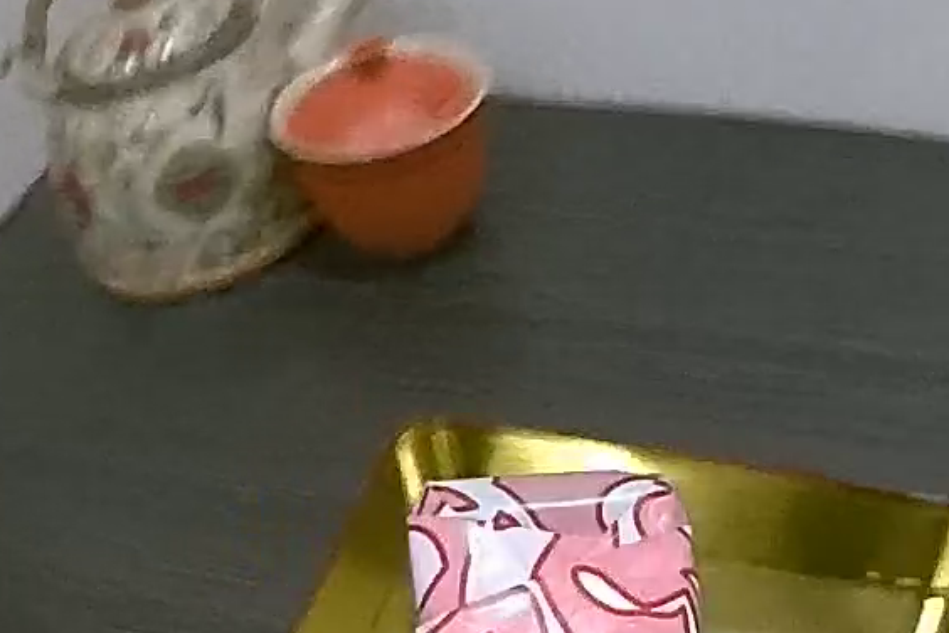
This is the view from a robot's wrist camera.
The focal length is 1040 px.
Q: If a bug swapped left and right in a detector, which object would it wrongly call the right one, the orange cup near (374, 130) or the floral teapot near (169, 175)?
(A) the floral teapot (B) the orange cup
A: A
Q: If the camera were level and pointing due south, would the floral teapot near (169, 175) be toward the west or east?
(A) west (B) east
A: B
